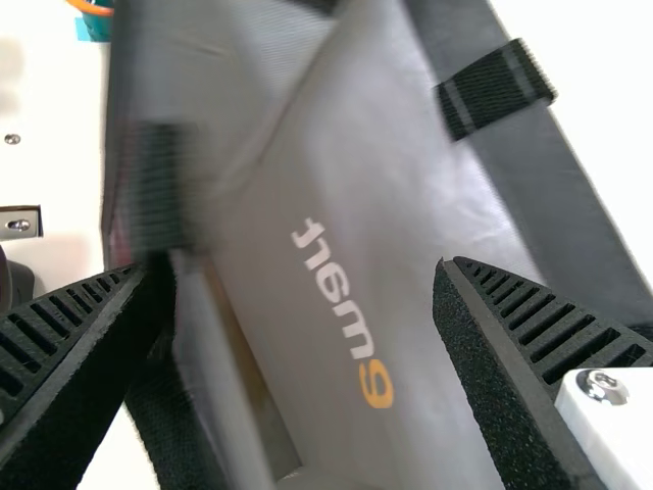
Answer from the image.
> distance the surface at (57, 140) and the surface at (620, 131)
Reply in plain English.
Just about 630mm.
> Ranking the surface at (91, 18) and the surface at (569, 383) by distance from the camera, which comes out farther? Reply in plain English.
The surface at (91, 18) is the more distant one.
> From the camera, how far is the surface at (117, 453)? Reply in plain English.
I'd estimate 384mm.
